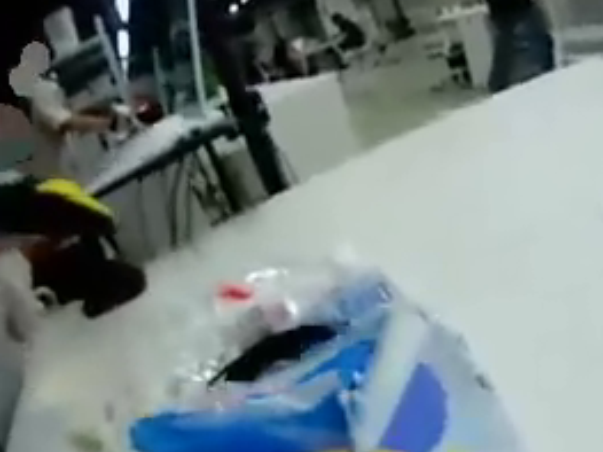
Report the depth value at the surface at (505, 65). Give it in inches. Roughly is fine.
I'd estimate 134 in.
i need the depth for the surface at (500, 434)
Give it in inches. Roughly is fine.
8 in from the camera.
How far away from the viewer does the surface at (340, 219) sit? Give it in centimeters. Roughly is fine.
It's 56 cm away.
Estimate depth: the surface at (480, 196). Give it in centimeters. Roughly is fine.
The depth is 48 cm.
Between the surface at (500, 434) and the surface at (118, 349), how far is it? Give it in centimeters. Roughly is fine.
About 40 cm, straight-line.
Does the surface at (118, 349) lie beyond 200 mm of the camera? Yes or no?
yes
